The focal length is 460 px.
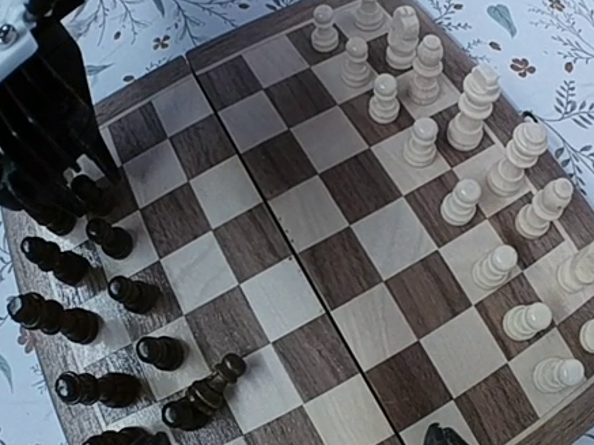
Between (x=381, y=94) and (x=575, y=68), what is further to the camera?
(x=575, y=68)

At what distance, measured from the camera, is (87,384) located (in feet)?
0.534

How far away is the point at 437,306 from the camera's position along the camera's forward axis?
0.646ft

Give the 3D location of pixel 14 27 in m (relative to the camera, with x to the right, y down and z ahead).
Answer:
(-0.074, -0.051, 0.098)

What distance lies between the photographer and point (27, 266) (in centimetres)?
22.6

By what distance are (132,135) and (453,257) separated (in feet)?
0.594

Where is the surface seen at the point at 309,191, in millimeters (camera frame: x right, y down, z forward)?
(6, -15, 222)

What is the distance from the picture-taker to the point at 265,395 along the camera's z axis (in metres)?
0.191

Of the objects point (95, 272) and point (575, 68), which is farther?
point (575, 68)

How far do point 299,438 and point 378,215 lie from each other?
0.107 metres

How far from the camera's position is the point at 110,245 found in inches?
8.21

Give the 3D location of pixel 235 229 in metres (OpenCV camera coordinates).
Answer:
(-0.029, 0.003, 0.219)

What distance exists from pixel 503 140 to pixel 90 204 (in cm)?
21.5

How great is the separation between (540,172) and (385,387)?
13.2 centimetres

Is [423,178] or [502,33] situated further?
[502,33]

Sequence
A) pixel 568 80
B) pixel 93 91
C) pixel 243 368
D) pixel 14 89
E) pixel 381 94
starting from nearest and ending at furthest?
pixel 14 89 → pixel 243 368 → pixel 381 94 → pixel 568 80 → pixel 93 91

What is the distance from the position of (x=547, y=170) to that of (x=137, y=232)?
212 mm

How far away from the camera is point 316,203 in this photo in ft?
0.721

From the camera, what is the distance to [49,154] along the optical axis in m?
0.101

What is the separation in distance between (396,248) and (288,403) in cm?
8.4

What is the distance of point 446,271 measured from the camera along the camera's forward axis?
20.2 centimetres

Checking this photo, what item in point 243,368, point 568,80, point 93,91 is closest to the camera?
point 243,368

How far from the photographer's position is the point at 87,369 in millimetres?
202
